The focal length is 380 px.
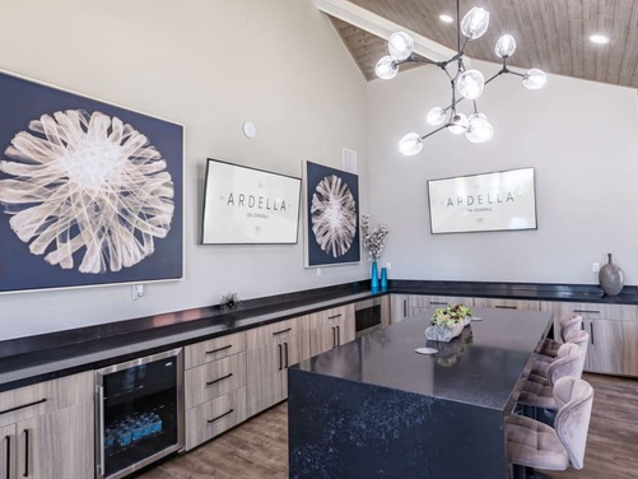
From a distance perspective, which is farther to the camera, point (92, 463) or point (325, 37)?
point (325, 37)

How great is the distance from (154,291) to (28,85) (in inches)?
62.1

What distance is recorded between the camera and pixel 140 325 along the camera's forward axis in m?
3.07

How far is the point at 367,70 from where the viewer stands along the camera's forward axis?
590cm

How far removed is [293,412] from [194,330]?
1.49 m

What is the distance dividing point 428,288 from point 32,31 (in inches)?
189

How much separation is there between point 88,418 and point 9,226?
1.22 metres

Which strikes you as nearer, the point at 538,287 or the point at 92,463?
the point at 92,463

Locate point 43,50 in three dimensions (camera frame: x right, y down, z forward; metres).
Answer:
(-1.77, -1.23, 2.68)

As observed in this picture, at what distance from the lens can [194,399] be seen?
287cm

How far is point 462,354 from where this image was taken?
79.0 inches

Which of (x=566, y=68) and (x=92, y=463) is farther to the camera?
(x=566, y=68)

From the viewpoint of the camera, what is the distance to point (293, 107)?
462 centimetres

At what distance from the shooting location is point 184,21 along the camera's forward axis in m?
3.50

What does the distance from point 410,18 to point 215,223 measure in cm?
328

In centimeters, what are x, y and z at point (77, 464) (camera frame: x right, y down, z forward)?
(-134, 126, 226)

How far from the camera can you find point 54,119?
264 cm

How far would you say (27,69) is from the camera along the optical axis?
8.54 feet

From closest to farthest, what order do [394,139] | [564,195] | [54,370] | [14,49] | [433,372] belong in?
1. [433,372]
2. [54,370]
3. [14,49]
4. [564,195]
5. [394,139]

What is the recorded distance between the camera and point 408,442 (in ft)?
4.89

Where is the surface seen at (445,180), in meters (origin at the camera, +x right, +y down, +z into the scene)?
(1.80, -0.84, 5.24)

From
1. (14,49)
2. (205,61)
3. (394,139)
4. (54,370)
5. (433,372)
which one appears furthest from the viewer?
(394,139)

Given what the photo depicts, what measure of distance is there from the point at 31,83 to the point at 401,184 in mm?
4354
